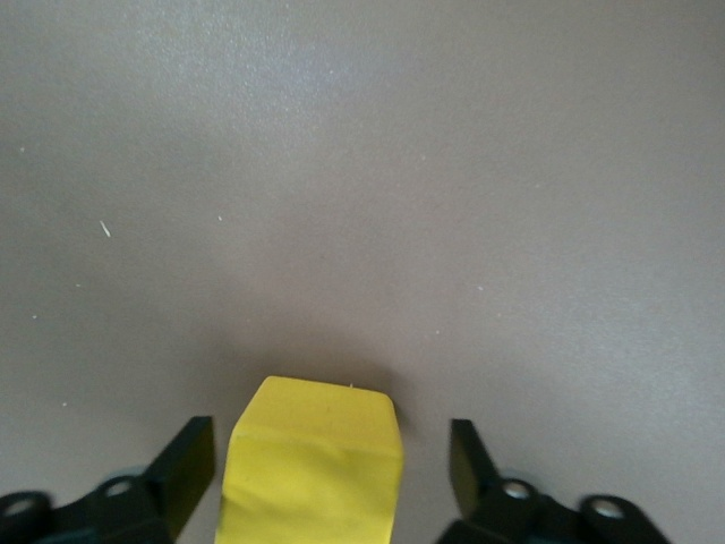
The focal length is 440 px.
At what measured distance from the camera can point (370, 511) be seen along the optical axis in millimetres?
119

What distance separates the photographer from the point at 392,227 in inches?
6.48

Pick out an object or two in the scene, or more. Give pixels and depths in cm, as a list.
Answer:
- block (310, 462): 11.8 cm

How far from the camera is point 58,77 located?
156 mm

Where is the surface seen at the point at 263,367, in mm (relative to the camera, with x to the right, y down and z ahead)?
(-39, 36, 167)

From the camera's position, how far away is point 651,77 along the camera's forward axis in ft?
0.536

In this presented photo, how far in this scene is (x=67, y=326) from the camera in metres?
0.163

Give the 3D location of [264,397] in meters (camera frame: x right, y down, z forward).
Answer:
(-0.033, 0.041, 0.144)

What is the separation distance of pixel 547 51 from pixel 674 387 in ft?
0.459

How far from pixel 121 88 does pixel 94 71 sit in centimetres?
1.1

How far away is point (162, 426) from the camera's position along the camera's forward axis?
168mm

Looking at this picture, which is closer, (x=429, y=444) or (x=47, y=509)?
(x=47, y=509)

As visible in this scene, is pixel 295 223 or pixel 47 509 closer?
pixel 47 509

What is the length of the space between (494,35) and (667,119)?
7.4cm

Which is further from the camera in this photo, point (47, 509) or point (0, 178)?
point (0, 178)

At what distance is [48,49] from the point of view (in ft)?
0.510

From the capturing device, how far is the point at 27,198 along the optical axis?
159mm

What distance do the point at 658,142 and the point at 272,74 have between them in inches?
5.81
